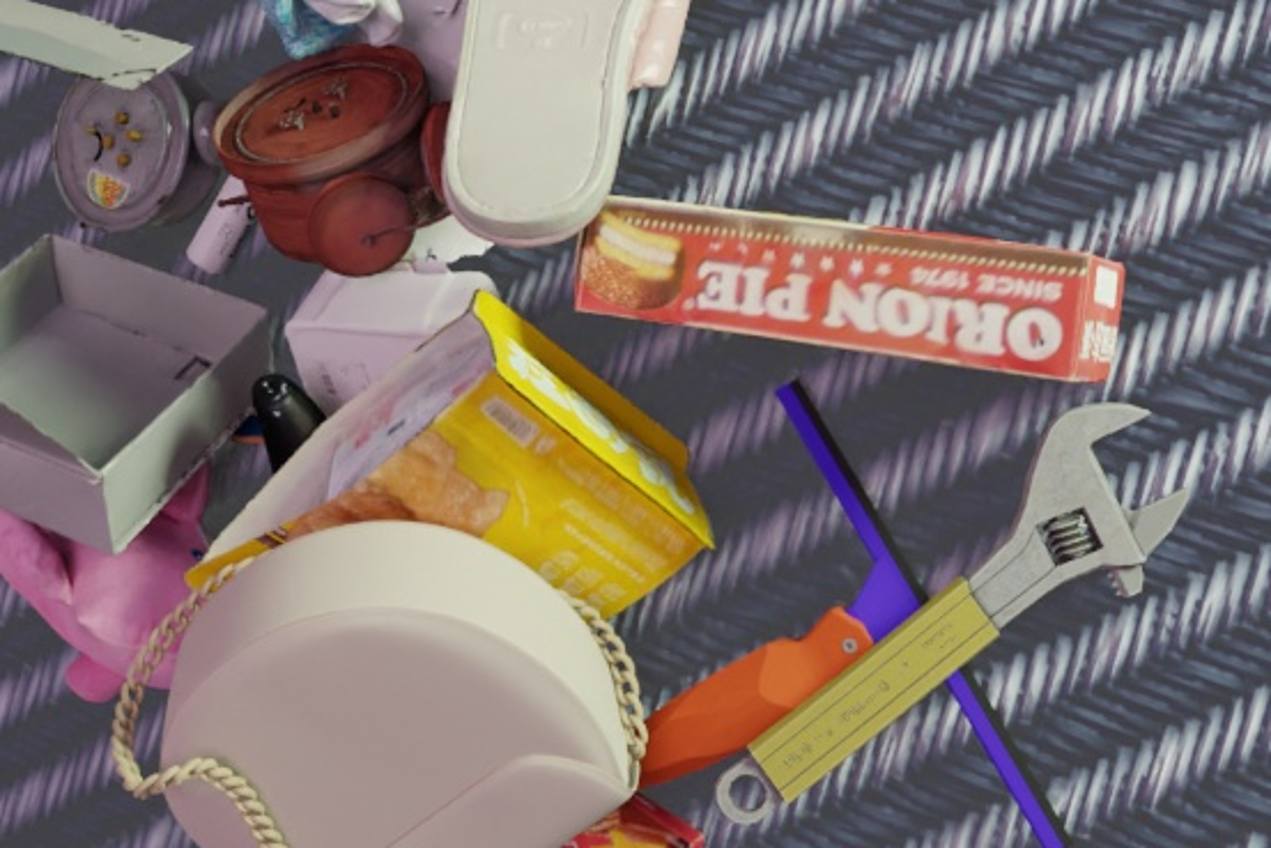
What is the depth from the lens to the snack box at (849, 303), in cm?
100.6
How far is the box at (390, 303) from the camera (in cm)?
113.4
